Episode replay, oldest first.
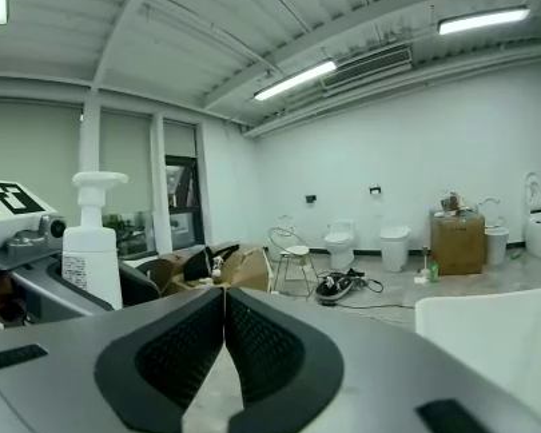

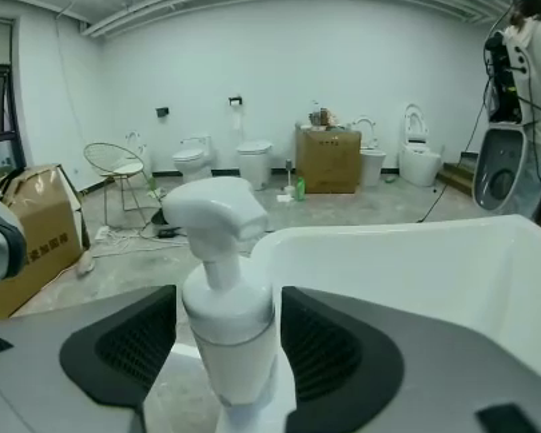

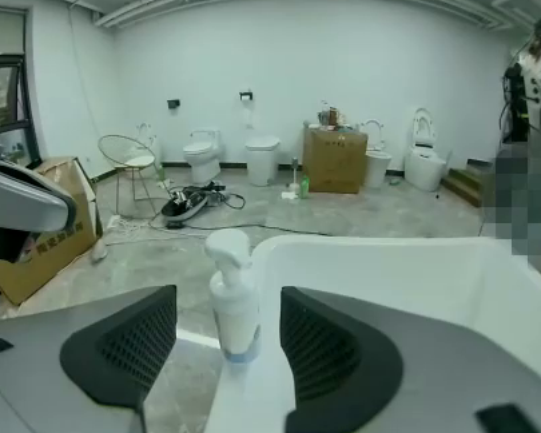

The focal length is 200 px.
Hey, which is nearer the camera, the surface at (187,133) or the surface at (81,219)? surface at (81,219)
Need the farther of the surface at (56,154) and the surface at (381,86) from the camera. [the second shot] surface at (381,86)
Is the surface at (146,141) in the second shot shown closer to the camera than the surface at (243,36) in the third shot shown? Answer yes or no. no
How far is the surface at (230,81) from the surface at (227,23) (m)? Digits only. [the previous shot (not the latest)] 0.81
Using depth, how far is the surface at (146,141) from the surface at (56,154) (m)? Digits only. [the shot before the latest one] 1.31
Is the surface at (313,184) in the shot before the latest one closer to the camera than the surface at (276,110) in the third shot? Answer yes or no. yes
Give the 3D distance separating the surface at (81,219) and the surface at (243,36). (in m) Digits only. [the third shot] 2.73
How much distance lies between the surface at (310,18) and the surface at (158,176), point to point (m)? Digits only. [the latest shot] 2.86
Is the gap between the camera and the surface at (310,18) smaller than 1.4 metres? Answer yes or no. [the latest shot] no
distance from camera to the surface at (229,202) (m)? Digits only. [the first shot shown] 3.48
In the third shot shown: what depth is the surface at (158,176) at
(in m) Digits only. 2.33
